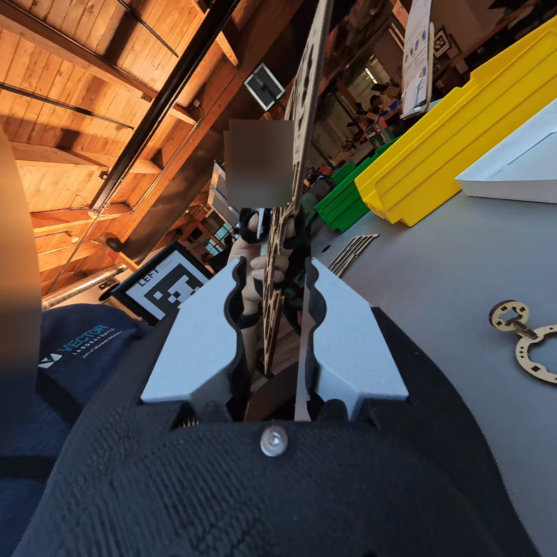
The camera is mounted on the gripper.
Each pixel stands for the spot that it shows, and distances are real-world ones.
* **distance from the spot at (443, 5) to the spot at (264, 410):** 7.86 meters
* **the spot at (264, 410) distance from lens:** 0.47 meters
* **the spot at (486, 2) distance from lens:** 4.75 meters
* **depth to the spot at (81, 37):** 2.34 meters
